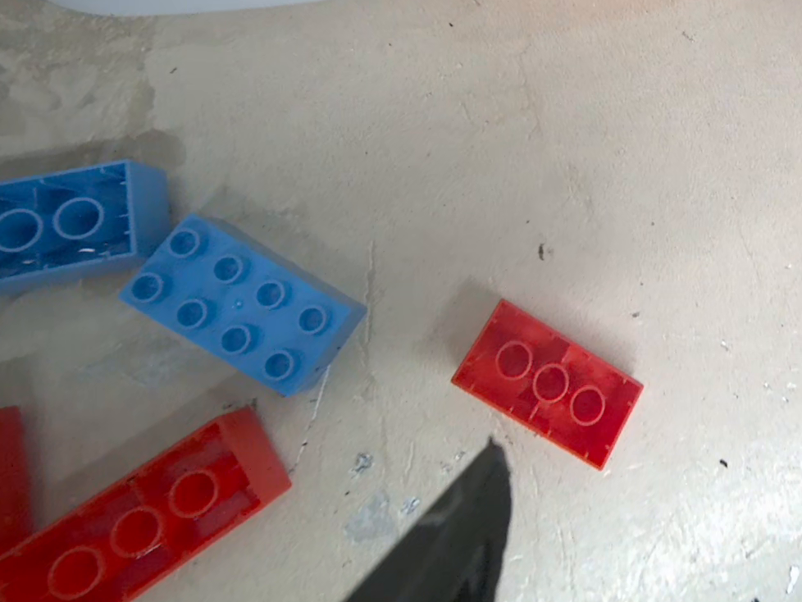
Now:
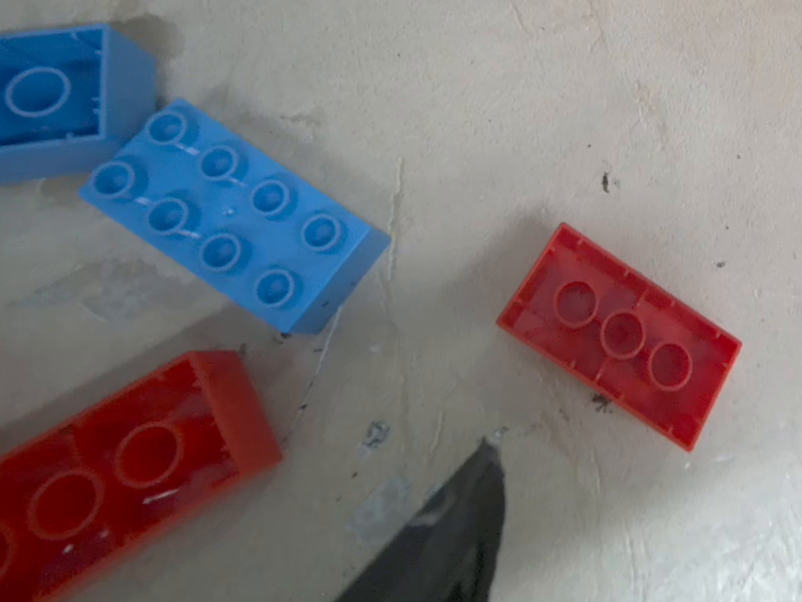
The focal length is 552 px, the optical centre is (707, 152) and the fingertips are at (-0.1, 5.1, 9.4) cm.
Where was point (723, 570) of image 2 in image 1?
[632, 549]
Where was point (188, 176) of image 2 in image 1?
[204, 281]
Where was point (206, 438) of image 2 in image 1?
[234, 478]
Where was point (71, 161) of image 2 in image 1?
[109, 269]
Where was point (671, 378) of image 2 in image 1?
[588, 415]
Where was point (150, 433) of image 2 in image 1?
[193, 478]
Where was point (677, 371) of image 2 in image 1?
[593, 409]
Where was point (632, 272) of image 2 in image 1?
[558, 334]
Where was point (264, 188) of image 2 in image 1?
[265, 286]
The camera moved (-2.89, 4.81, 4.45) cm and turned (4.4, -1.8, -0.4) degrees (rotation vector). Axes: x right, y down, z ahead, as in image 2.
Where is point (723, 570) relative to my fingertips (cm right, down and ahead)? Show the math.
In image 1: (632, 549)
Lens distortion: small
With the camera's turn undone = (632, 549) rotated by (-4.4, 1.8, 0.4) degrees = (642, 615)
Parallax in x = 642 - 723 = -81 px
Pixels from centre = 642 - 707 = -65 px
Depth = (focal length * move right - pixels from centre * move ahead) / parallax = (552 * (-2.89) - (-65) * 4.45) / (-81) = (-1595.28 - (-289.25)) / (-81) = -1306.03 / (-81) = 16.1 cm
Right of the camera ~ 0.5 cm
Down from the camera ~ 11.4 cm
From the fingertips = (right, down, depth) - fingertips = (0.5, 11.4, 16.1) - (-0.1, 5.1, 9.4) = (0.6, 6.3, 6.7) cm
Between the fingers? no
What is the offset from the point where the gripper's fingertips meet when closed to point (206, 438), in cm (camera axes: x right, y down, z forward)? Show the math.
In image 1: (234, 478)
Lens distortion: small, but non-square pixels can throw off triangulation
Depth ~ 13.6 cm
Right of the camera ~ -12.4 cm
Down from the camera ~ 6.6 cm
From the fingertips = (right, down, depth) - fingertips = (-12.4, 6.6, 13.6) - (-0.1, 5.1, 9.4) = (-12.3, 1.5, 4.2) cm
Between the fingers? no
